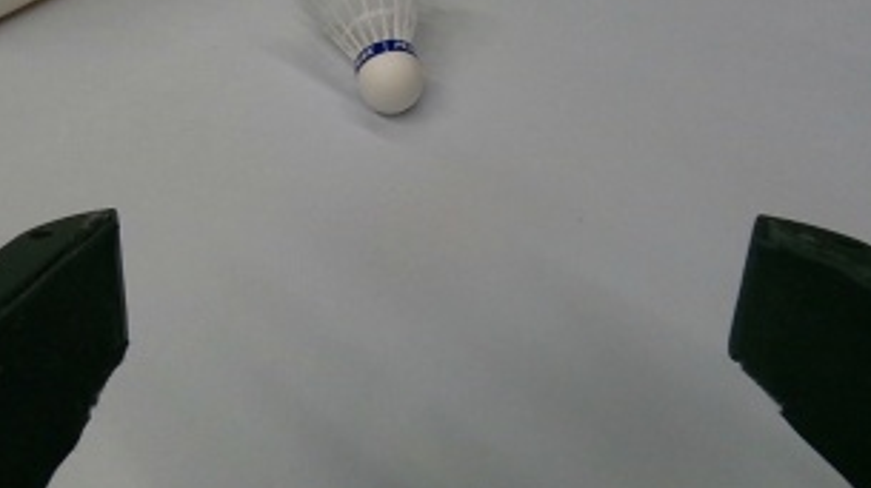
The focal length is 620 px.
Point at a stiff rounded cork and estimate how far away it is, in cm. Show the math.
Position in the image: (389, 81)
Opposite edges: (358, 84), (424, 84)
Apparent span = 424 - 358 = 66 px
True span ≈ 2.5 cm
Depth = focal length × true span / apparent span = 620 × 2.5 / 66 = 23.5 cm
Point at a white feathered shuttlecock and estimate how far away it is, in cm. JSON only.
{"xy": [375, 1], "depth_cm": 24.5}
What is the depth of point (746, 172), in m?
0.205
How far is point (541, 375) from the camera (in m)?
0.163
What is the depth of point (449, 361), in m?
0.169
